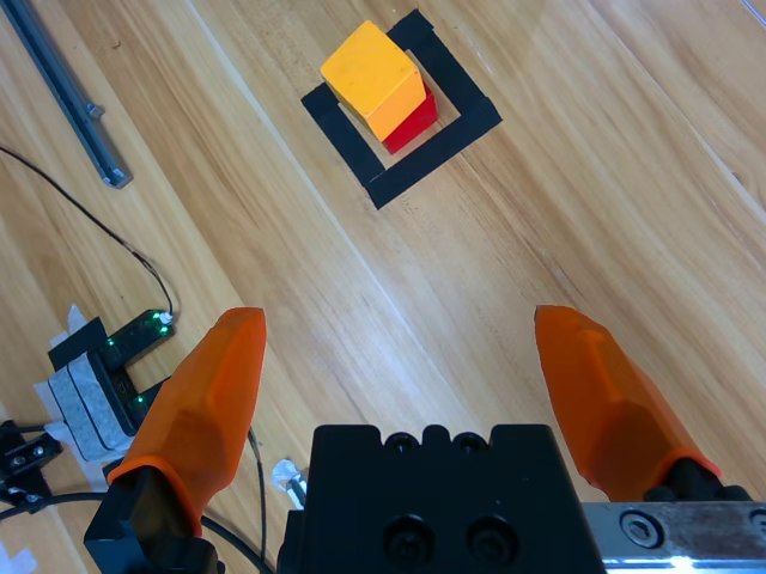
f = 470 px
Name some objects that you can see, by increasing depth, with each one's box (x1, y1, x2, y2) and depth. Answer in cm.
1. yellow block: [321, 20, 426, 141]; 24.6 cm
2. red block: [383, 83, 438, 154]; 29.8 cm
3. black tape square: [302, 10, 501, 209]; 32.4 cm
4. black electronic device: [49, 310, 175, 436]; 34.6 cm

